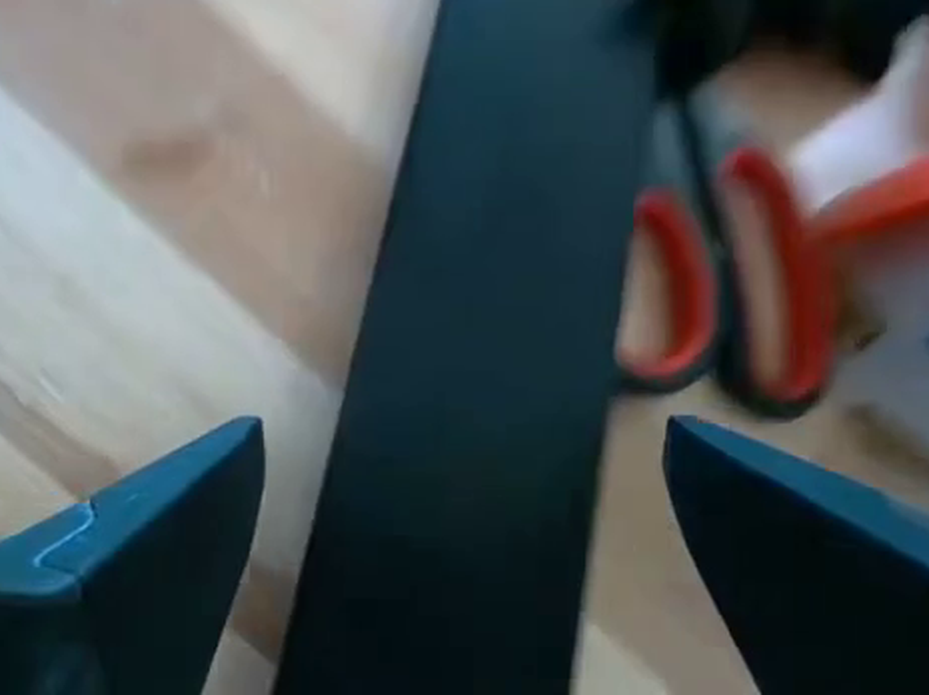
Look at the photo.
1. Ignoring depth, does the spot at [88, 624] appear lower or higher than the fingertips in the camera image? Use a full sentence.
The spot at [88, 624] is lower in the camera image.
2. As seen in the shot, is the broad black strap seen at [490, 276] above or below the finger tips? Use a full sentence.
In the shot, the broad black strap seen at [490, 276] is above the finger tips.
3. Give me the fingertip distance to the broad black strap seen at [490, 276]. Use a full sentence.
The gap between the jaw tips and the broad black strap seen at [490, 276] is about 4.0 centimetres.
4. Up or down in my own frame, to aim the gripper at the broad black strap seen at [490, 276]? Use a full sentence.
In the gripper's frame, the vertical direction toward the broad black strap seen at [490, 276] is up.
